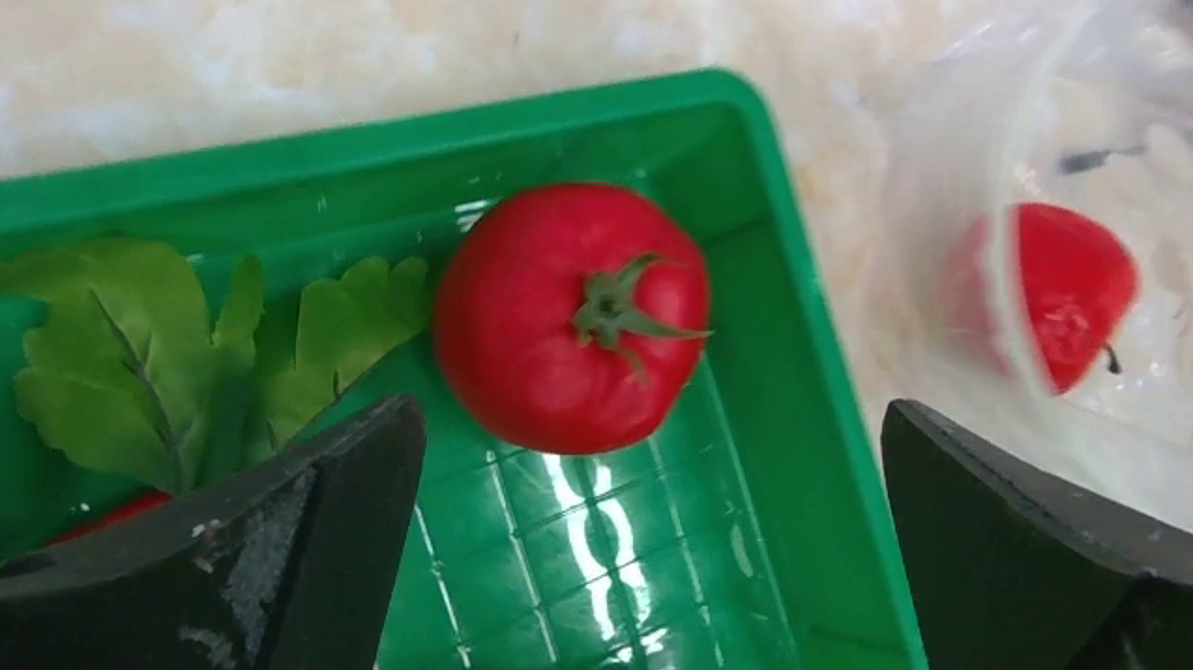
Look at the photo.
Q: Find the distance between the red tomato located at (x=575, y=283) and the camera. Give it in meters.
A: 0.213 meters.
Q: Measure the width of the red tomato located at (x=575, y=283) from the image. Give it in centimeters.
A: 7.4 centimeters.
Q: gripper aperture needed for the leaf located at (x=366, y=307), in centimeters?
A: 2.6 centimeters.
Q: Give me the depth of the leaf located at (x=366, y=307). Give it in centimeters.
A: 23.6 centimeters.
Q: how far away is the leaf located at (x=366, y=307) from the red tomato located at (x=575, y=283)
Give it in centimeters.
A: 6.7 centimeters.
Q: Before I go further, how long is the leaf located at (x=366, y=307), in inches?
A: 2.4 inches.
